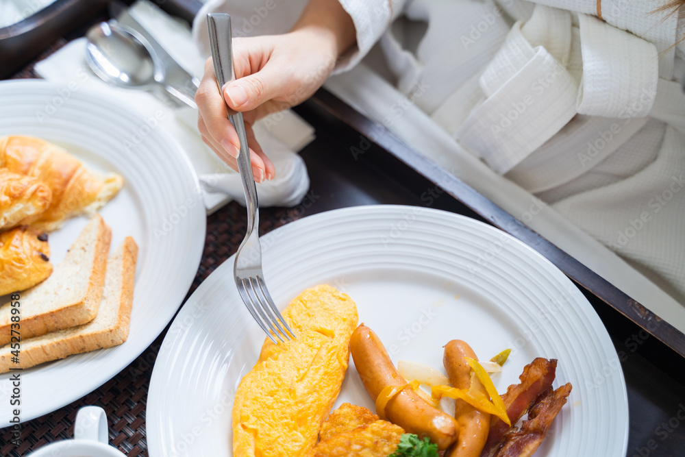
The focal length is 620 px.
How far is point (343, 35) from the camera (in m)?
0.431
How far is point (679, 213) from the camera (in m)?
0.398
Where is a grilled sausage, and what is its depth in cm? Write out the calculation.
Position in the image: (404, 399)
Edges: (352, 334), (448, 446)
Apparent size = sqrt((448 - 352)^2 + (446 - 334)^2) = 148 px
True size: about 7.7 cm
Depth = focal length * true size / apparent size = 620 * 7.7 / 148 = 32.3 cm
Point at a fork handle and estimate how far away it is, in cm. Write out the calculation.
Position in the image: (235, 118)
Edges: (215, 13), (254, 227)
Apparent size = sqrt((254 - 215)^2 + (227 - 13)^2) = 218 px
True size: about 11.9 cm
Depth = focal length * true size / apparent size = 620 * 11.9 / 218 = 33.8 cm
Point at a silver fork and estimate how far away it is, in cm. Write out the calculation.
Position in the image: (251, 243)
Edges: (215, 13), (275, 342)
Apparent size = sqrt((275 - 215)^2 + (342 - 13)^2) = 334 px
True size: about 18.9 cm
Depth = focal length * true size / apparent size = 620 * 18.9 / 334 = 35.1 cm
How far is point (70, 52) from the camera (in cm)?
48.2
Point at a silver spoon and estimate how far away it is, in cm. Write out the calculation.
Position in the image: (127, 62)
Edges: (88, 31), (184, 105)
Apparent size = sqrt((184 - 88)^2 + (105 - 31)^2) = 121 px
True size: about 9.2 cm
Depth = focal length * true size / apparent size = 620 * 9.2 / 121 = 47.1 cm
